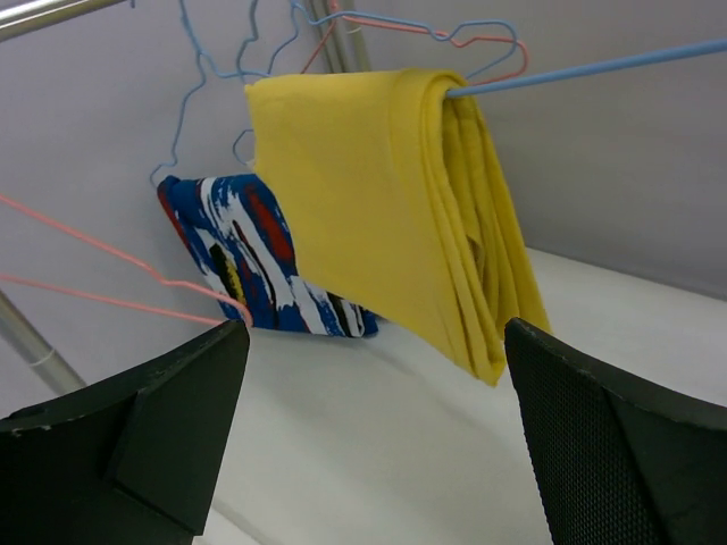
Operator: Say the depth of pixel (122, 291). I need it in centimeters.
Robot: approximately 64.2 cm
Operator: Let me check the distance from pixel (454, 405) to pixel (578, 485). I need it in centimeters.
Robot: approximately 45.5 cm
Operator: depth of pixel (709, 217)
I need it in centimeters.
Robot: approximately 56.2 cm
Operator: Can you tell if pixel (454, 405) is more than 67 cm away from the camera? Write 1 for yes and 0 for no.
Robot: 0
